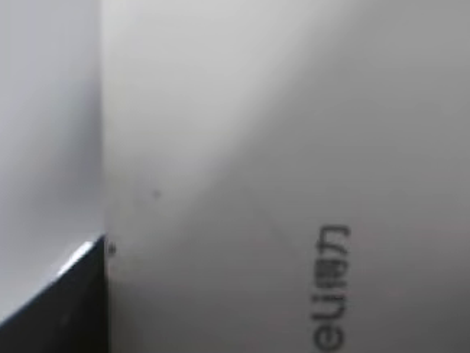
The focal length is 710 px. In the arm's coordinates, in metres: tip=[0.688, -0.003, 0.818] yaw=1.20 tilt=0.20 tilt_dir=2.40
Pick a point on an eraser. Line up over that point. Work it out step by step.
Eraser: at (329, 149)
Going straight down, the gripper lands at: (324, 271)
Gap right in the picture ≈ -0.002 m
Gap up in the picture ≈ 0.027 m
Picture right, in the arm's axes = (cos(yaw), sin(yaw)) = (cos(1.20), sin(1.20)) = (0.362, 0.932)
Picture up, in the arm's axes = (-sin(yaw), cos(yaw)) = (-0.932, 0.362)
Move = gap right × picture right + gap up × picture up = -0.002 × (0.362, 0.932) + 0.027 × (-0.932, 0.362) = (-0.026, 0.008) m
New position = tip + move = (0.688, -0.003) + (-0.026, 0.008) = (0.662, 0.005) m
Distance to move = √((-0.026)² + 0.008²) = 0.027 m
Lined up before the move (within 0.02 m)? 0.027 ≥ 0.02, so no
